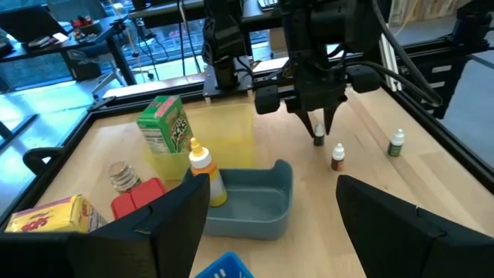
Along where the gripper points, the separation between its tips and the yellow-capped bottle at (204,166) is 20 cm.
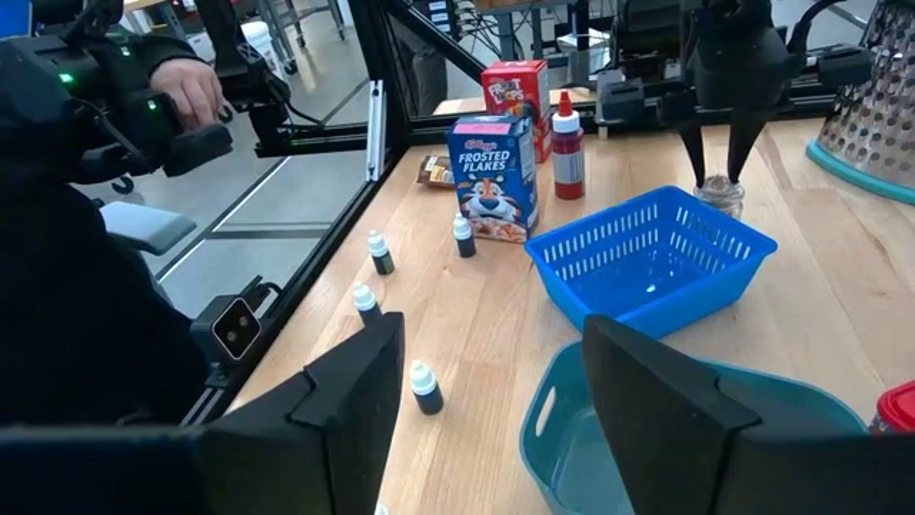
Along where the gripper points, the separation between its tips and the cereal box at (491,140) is 34 cm.
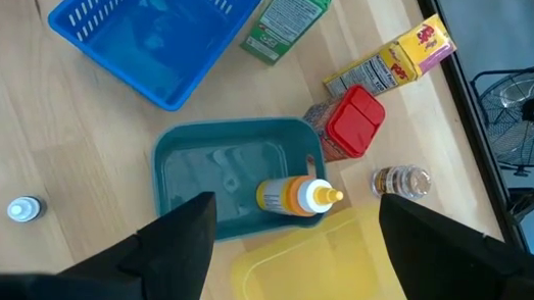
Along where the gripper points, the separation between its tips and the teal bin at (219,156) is 22 cm.
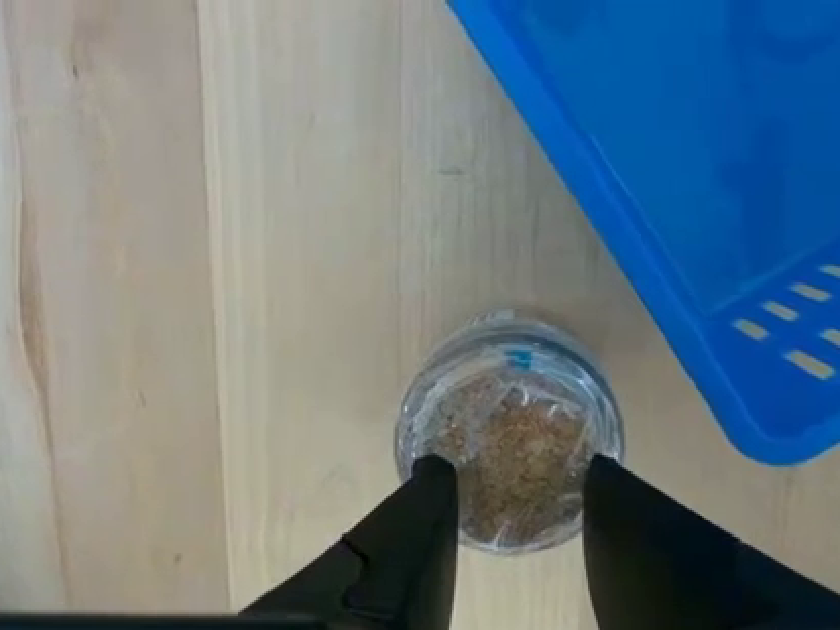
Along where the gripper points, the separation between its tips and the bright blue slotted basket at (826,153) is 5 cm.
